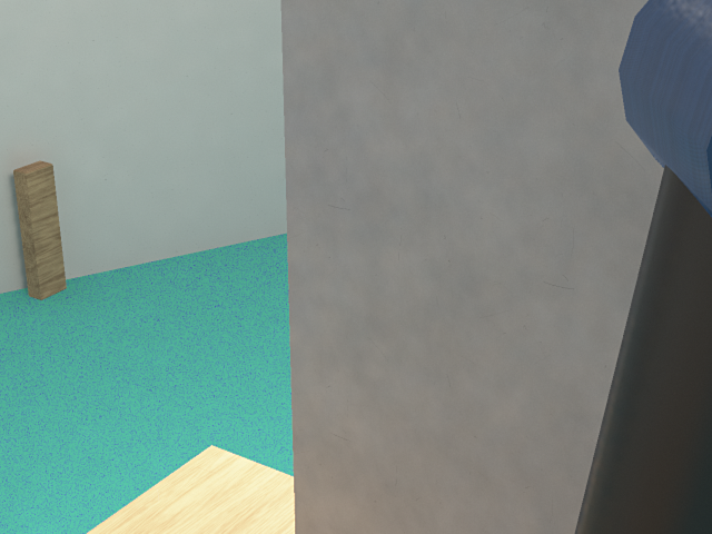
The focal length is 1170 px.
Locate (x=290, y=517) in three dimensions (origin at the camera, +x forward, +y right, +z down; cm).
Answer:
(122.5, -6.8, 26.4)

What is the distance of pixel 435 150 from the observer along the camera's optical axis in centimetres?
76.4

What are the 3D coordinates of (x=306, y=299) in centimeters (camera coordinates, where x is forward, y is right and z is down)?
(90.7, -3.9, 2.6)

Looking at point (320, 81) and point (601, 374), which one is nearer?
point (601, 374)

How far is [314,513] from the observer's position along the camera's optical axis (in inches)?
38.71

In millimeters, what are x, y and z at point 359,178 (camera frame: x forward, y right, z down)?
(824, 3, -62)

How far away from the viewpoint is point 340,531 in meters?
0.963

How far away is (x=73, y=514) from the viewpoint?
274.6 centimetres

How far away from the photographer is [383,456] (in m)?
0.895

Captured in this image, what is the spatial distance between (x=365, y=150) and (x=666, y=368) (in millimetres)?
408

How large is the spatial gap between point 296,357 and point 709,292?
0.552m

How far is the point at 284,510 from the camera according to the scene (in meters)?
1.238

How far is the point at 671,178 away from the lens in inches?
16.90

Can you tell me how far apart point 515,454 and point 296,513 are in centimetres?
27.8

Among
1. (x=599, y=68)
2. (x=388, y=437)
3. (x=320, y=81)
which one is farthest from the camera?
(x=388, y=437)

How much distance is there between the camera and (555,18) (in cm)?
66.7

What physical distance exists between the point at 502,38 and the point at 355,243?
0.210 meters

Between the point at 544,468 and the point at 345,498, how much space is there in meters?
0.223

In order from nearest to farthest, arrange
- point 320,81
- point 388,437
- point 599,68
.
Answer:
point 599,68 < point 320,81 < point 388,437

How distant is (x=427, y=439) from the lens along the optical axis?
0.852m

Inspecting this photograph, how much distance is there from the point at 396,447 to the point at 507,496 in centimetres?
10.6
